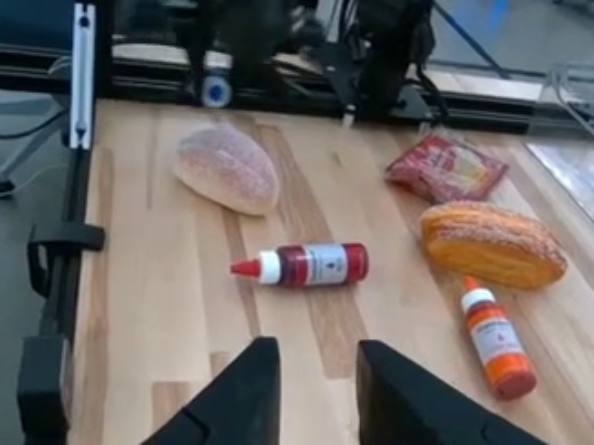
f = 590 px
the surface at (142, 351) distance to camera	42.5 centimetres
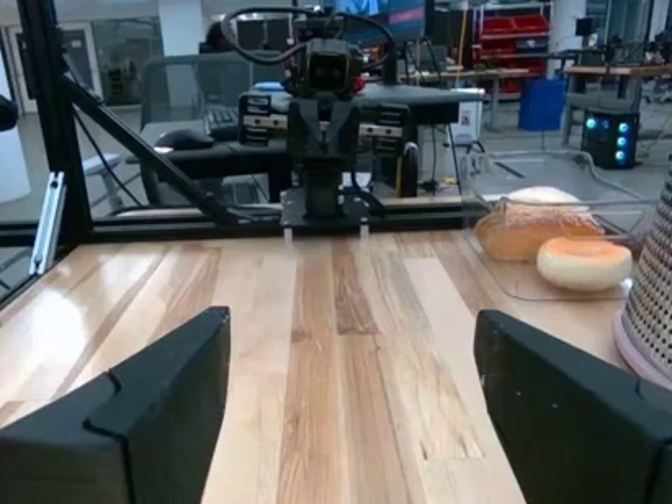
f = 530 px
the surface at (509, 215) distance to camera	64.9 centimetres
